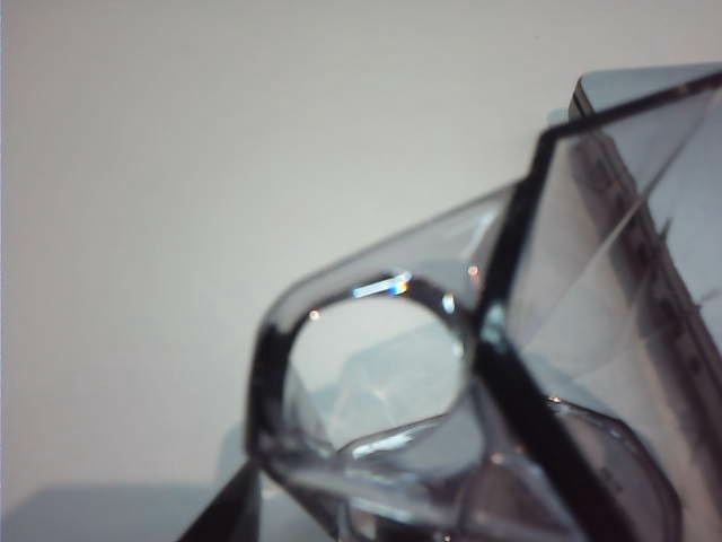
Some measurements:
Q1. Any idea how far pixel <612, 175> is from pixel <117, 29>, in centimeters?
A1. roughly 24.7 centimeters

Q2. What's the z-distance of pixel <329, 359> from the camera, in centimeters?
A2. roughly 16.1 centimeters

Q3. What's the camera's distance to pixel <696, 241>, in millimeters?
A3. roughly 161 millimeters

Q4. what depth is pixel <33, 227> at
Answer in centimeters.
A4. roughly 19.1 centimeters

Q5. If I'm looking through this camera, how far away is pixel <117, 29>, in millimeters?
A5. roughly 263 millimeters

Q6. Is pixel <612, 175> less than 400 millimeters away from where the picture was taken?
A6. yes

